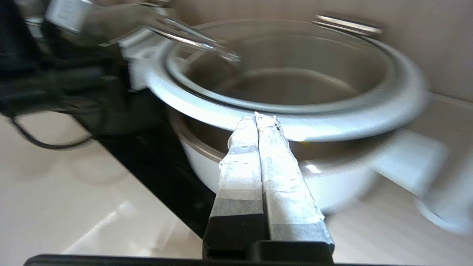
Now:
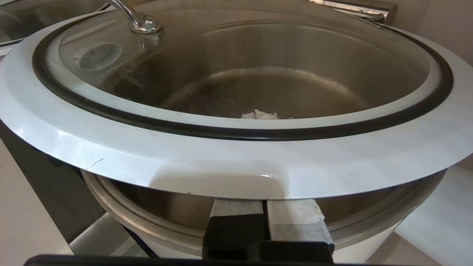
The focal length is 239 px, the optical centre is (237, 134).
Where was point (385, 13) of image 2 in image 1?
[380, 30]
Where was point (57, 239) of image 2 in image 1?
[143, 191]
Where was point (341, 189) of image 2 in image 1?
[342, 129]
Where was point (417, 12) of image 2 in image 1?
[401, 27]
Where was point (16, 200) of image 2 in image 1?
[105, 167]
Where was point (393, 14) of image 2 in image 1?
[383, 29]
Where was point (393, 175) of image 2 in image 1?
[366, 124]
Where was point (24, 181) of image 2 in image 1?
[106, 154]
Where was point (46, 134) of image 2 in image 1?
[200, 107]
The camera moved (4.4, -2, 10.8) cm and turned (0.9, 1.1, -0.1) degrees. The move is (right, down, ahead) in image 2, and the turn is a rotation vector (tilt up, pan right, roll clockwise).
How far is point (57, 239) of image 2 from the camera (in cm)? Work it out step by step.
In image 1: (143, 191)
Lens distortion: small
Corrected for the turn = (143, 191) rotated by (-0.9, -1.1, 0.1) degrees = (137, 195)
Parallax in x = 137 - 57 = 80 px
Pixels from centre = 137 - 237 = -100 px
Depth = (focal length * move right - pixels from centre * move ahead) / parallax = (239 * 4.4 - (-100) * 10.8) / 80 = (1051.6 - (-1080)) / 80 = 2131.6 / 80 = 26.6 cm
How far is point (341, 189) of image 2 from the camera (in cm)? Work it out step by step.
In image 1: (342, 129)
Lens distortion: small
Corrected for the turn = (342, 129) rotated by (-0.9, -1.1, 0.1) degrees = (337, 133)
Parallax in y = 133 - 189 = -56 px
Pixels from centre = 133 - 134 = -1 px
Depth = (focal length * move down - pixels from centre * move ahead) / parallax = (239 * (-2) - (-1) * 10.8) / (-56) = (-478 - (-10.8)) / (-56) = -467.2 / (-56) = 8.3 cm
